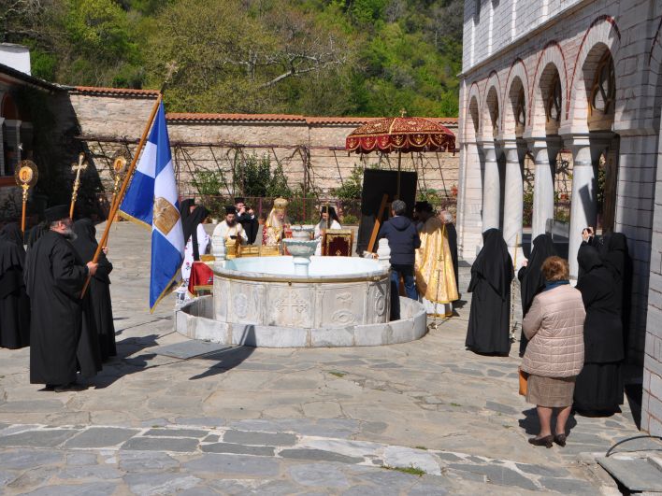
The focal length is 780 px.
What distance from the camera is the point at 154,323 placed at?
10161 millimetres

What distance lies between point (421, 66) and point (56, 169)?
1433 inches

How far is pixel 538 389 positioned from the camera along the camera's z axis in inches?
229

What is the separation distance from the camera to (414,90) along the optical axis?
52290 millimetres

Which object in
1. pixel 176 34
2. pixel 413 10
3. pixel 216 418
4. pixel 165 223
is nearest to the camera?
pixel 216 418

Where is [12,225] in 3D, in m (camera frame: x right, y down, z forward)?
(-3.66, -0.26, 8.92)

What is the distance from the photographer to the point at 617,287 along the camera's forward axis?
675 centimetres

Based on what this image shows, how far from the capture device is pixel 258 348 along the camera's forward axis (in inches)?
341

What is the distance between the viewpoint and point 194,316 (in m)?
9.45

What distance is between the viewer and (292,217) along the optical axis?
26.0 metres

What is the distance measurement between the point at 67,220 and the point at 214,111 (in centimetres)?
2827

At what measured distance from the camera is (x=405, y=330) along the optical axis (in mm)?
9332

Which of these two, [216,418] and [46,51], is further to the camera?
[46,51]

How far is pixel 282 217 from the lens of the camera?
1260cm

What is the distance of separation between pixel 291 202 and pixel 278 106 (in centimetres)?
1240

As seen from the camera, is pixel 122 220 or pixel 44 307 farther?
pixel 122 220

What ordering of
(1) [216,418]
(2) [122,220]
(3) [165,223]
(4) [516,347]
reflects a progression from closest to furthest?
(1) [216,418], (3) [165,223], (4) [516,347], (2) [122,220]

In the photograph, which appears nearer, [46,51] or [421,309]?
[421,309]

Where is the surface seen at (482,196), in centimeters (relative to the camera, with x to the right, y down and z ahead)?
(361, -122, 1858)

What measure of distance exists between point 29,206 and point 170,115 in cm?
558

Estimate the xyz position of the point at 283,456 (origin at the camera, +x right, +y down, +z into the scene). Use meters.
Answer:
(-0.33, 1.44, 5.38)

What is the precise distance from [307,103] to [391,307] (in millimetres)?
31483

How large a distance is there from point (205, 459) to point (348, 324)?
4.01m
